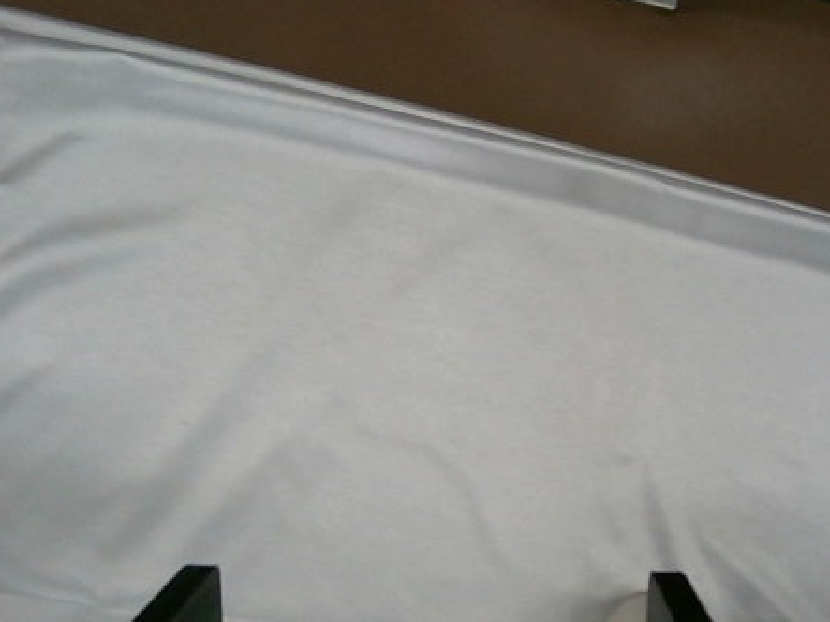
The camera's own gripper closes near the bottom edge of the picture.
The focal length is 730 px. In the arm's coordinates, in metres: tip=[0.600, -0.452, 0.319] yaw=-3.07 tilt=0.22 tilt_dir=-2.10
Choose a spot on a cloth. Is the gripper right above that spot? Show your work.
Cloth: pixel (435, 373)
Spot straight below the gripper: (407, 472)
Gap right in the picture ≈ 0.020 m
Gap up in the picture ≈ 0.065 m
Picture right, in the arm's axes = (cos(yaw), sin(yaw)) = (cos(-3.07), sin(-3.07)) = (-0.997, -0.072)
Picture up, in the arm's axes = (-sin(yaw), cos(yaw)) = (0.072, -0.997)
Move = gap right × picture right + gap up × picture up = 0.020 × (-0.997, -0.072) + 0.065 × (0.072, -0.997) = (-0.015, -0.066) m
Target = tip + move = (0.600, -0.452) + (-0.015, -0.066) = (0.585, -0.518) m
Length of the move = √((-0.015)² + (-0.066)²) = 0.068 m
Lined up (within 0.02 m)? 0.068 ≥ 0.02, so no
